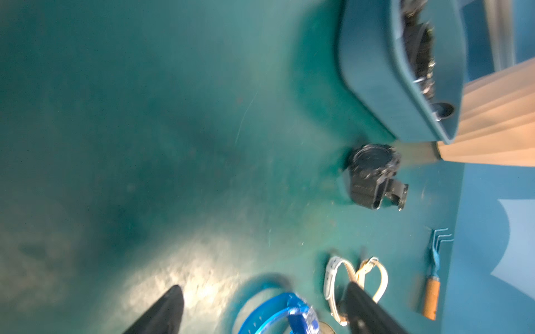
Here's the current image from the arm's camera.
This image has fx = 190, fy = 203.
1. Reading the objects left to right like words in a sentence, does the chunky black watch located at 374,160 come after or before the blue-dialled watch located at 285,305?
after
2. Which way do you tap the blue-dialled watch located at 285,305, left or right in this view, to open the gap between it and the chunky black watch located at 374,160?
left
3. Once the picture is rotated 180 degrees, which would have the smaller top-origin y pixel value, the blue-dialled watch located at 285,305 or the chunky black watch located at 374,160?
the blue-dialled watch
4. In top-left-origin pixel coordinates, would checking whether the y of the chunky black watch located at 374,160 exceeds the y of the blue-dialled watch located at 285,305 return true?
no
